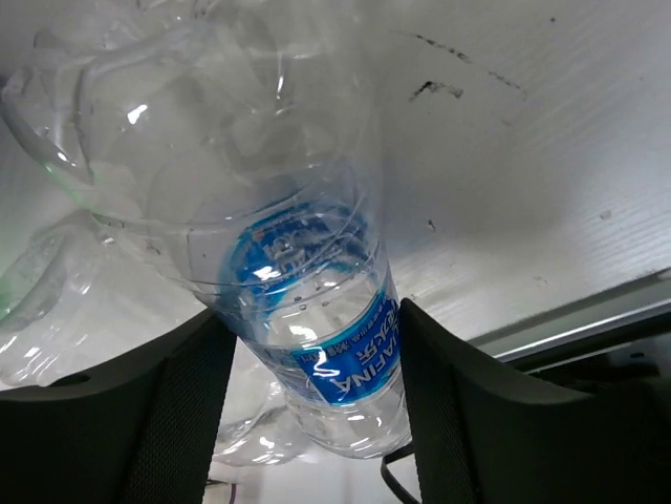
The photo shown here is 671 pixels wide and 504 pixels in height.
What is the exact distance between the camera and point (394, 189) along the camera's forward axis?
14.6 centimetres

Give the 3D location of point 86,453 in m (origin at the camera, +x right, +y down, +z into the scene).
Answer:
(-0.032, 0.025, 0.052)

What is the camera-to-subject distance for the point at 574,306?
193mm

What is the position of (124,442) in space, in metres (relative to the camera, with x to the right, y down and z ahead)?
(-0.028, 0.025, 0.055)

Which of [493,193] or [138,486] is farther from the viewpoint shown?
[493,193]

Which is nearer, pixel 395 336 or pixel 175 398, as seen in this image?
pixel 175 398

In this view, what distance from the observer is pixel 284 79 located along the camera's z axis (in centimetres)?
11.4

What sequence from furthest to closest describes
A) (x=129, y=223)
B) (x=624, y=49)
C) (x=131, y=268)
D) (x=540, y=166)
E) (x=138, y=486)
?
(x=131, y=268)
(x=129, y=223)
(x=540, y=166)
(x=624, y=49)
(x=138, y=486)

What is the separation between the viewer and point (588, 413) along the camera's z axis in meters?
0.032

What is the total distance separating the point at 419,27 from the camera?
10.3 centimetres

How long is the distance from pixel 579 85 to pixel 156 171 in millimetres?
132

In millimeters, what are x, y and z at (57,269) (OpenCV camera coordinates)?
(-136, 5, 198)

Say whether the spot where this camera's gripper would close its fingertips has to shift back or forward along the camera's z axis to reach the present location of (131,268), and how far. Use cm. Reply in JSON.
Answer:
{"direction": "forward", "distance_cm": 4.2}

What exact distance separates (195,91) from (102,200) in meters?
0.067

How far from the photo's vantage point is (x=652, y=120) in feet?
0.386

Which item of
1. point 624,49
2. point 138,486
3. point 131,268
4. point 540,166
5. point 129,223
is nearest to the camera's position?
point 138,486

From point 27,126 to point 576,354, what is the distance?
0.871ft

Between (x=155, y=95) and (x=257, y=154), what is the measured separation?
0.033 meters

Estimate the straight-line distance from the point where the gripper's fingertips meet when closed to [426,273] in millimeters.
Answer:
58

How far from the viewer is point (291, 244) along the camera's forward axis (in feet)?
0.355

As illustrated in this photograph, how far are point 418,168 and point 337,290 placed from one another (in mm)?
52

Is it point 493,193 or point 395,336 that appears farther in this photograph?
point 493,193

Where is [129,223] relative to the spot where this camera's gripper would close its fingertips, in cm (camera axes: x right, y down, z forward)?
(-7.6, -3.1, 1.2)

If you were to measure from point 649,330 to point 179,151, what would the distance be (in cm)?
23.0

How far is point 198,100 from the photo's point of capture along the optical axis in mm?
119

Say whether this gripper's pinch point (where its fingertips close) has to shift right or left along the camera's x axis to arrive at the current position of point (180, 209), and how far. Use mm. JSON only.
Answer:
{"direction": "left", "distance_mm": 47}

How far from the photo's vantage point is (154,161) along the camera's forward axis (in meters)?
0.136
